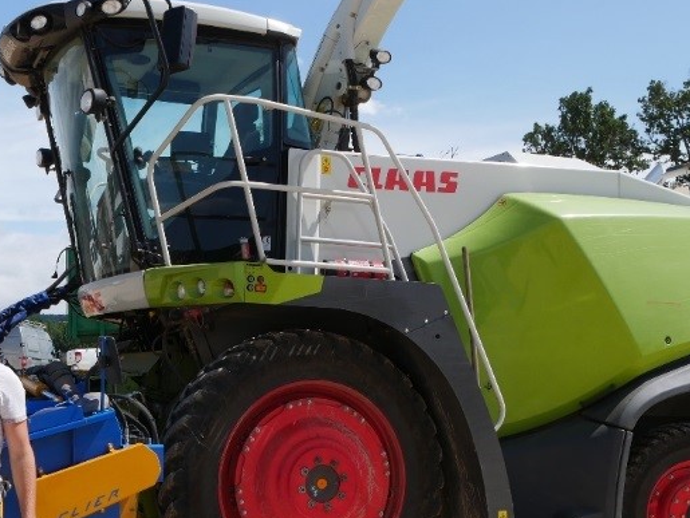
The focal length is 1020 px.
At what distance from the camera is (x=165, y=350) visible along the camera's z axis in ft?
18.7

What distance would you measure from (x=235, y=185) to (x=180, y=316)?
3.06 feet

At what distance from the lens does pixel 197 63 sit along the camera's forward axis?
5.61m

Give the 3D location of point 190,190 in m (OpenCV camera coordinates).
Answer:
(-0.83, -0.37, 5.46)

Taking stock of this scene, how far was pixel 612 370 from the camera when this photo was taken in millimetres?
6034

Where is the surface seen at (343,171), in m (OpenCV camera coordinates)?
(-0.01, -0.49, 5.78)

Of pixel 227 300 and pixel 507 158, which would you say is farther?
pixel 507 158

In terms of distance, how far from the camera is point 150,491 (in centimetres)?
492

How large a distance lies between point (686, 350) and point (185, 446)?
3.17 metres

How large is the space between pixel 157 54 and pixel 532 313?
2563mm

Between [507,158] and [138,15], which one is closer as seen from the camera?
[138,15]

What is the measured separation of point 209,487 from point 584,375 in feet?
7.90

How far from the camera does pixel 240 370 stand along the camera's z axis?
490cm

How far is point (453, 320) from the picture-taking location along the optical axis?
18.1 feet

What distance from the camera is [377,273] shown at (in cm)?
575

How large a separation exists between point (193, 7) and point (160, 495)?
8.61ft

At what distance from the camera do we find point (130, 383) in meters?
5.86

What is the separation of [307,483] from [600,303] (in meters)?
2.08

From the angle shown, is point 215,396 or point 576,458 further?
point 576,458

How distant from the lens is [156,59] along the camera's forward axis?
547 cm

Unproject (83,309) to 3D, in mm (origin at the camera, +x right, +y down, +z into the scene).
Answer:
(-1564, 303, 5990)
